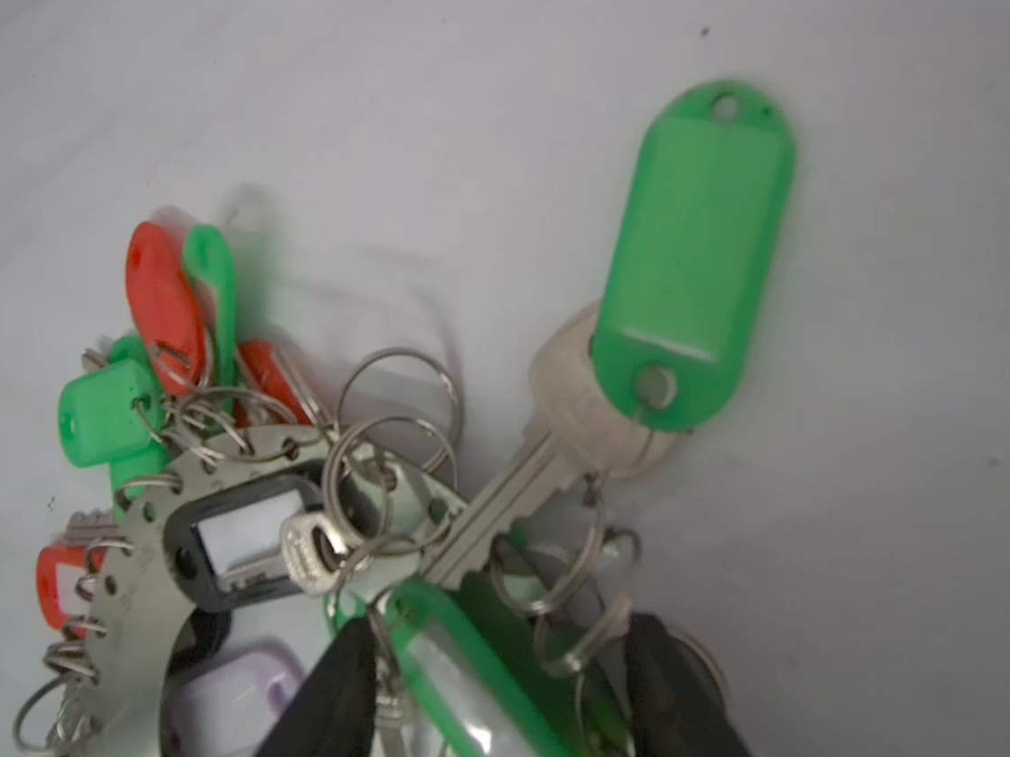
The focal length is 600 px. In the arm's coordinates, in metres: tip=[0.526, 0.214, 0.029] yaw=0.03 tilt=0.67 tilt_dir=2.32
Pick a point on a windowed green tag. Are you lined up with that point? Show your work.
Windowed green tag: pixel (496, 723)
Where the gripper would land if lowered vertically: (489, 658)
Gap right in the picture: about 0.006 m
Gap up in the picture: about -0.002 m
Picture right, in the arm's axes = (cos(yaw), sin(yaw)) = (cos(0.03), sin(0.03)) = (1.000, 0.030)
Picture up, in the arm's axes = (-sin(yaw), cos(yaw)) = (-0.030, 1.000)
Move = gap right * picture right + gap up * picture up = 0.006 * (1.000, 0.030) + (-0.002) * (-0.030, 1.000) = (0.006, -0.002) m
Goal = tip + move = (0.526, 0.214) + (0.006, -0.002) = (0.532, 0.212) m
Distance to move = sqrt(0.006^2 + (-0.002)^2) = 0.006 m
Lined up (within 0.02 m)? 0.006 < 0.02, so yes
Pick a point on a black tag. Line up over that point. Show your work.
Black tag: pixel (246, 542)
Where the gripper would land if lowered vertically: (489, 658)
Gap right in the picture: about -0.055 m
Gap up in the picture: about 0.010 m
Picture right, in the arm's axes = (cos(yaw), sin(yaw)) = (cos(0.03), sin(0.03)) = (1.000, 0.030)
Picture up, in the arm's axes = (-sin(yaw), cos(yaw)) = (-0.030, 1.000)
Move = gap right * picture right + gap up * picture up = -0.055 * (1.000, 0.030) + 0.010 * (-0.030, 1.000) = (-0.055, 0.008) m
Goal = tip + move = (0.526, 0.214) + (-0.055, 0.008) = (0.471, 0.222) m
Distance to move = sqrt((-0.055)^2 + 0.008^2) = 0.056 m
Already lined up (within 0.02 m)? 0.056 >= 0.02, so no
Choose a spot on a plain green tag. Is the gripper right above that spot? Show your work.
Plain green tag: pixel (691, 244)
Where the gripper would land if lowered vertically: (489, 658)
Gap right in the picture: about 0.031 m
Gap up in the picture: about 0.060 m
Picture right, in the arm's axes = (cos(yaw), sin(yaw)) = (cos(0.03), sin(0.03)) = (1.000, 0.030)
Picture up, in the arm's axes = (-sin(yaw), cos(yaw)) = (-0.030, 1.000)
Move = gap right * picture right + gap up * picture up = 0.031 * (1.000, 0.030) + 0.060 * (-0.030, 1.000) = (0.029, 0.061) m
Goal = tip + move = (0.526, 0.214) + (0.029, 0.061) = (0.555, 0.275) m
Distance to move = sqrt(0.029^2 + 0.061^2) = 0.068 m
Lined up (within 0.02 m)? 0.068 >= 0.02, so no
